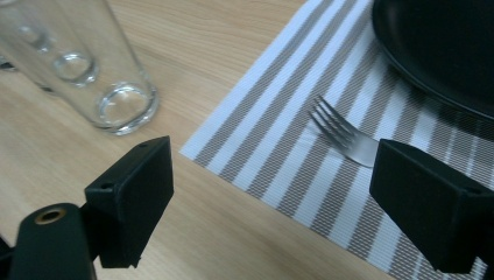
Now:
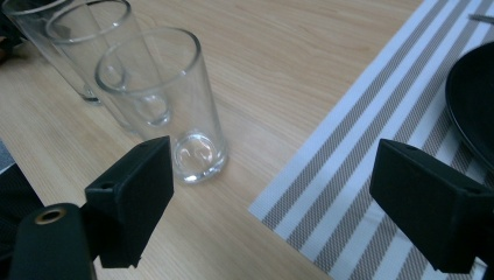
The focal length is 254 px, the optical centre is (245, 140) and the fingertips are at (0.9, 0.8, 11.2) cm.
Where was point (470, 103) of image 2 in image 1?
[396, 28]
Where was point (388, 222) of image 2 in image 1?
[320, 144]
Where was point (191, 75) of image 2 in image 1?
out of view
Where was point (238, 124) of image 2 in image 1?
[170, 73]
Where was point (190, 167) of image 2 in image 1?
[118, 119]
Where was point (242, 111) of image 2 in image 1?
[175, 60]
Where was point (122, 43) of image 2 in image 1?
out of view
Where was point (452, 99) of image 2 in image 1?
[381, 26]
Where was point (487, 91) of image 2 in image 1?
[412, 17]
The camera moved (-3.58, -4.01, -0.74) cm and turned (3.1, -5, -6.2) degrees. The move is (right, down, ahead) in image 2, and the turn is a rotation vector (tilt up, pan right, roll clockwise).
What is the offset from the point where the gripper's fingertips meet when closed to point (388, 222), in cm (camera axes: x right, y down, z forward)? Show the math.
In image 1: (320, 144)
Lens distortion: small
Corrected for the turn = (320, 144) rotated by (-3.1, 5, 6.2) degrees = (343, 168)
Shift in y = 168 - 222 = -54 px
Pixels from centre = 168 - 140 = 28 px
Depth = (focal length * move down - pixels from centre * move ahead) / shift = (254 * (-4.01) - 28 * (-0.74)) / (-54) = (-1018.54 - (-20.72)) / (-54) = -997.82 / (-54) = 18.5 cm
Right of the camera = (x - centre x) * depth / focal length = (388 - 245) * 18.5 / 254 = 10.4 cm
Down from the camera = (y - centre y) * depth / focal length = (222 - 140) * 18.5 / 254 = 6.0 cm
From the fingertips = (right, down, depth) - fingertips = (10.4, 6.0, 18.5) - (0.9, 0.8, 11.2) = (9.5, 5.2, 7.3) cm
Between the fingers? no
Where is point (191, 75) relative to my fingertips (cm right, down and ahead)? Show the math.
In image 1: out of view, so can't triangulate
Depth by eye ~ 13.7 cm
Right of the camera = (x - centre x) * depth / focal length = (191 - 245) * 13.7 / 254 = -2.9 cm
Down from the camera = (y - centre y) * depth / focal length = (75 - 140) * 13.7 / 254 = -3.5 cm
From the fingertips = (right, down, depth) - fingertips = (-2.9, -3.5, 13.7) - (0.9, 0.8, 11.2) = (-3.8, -4.3, 2.5) cm
Between the fingers? no
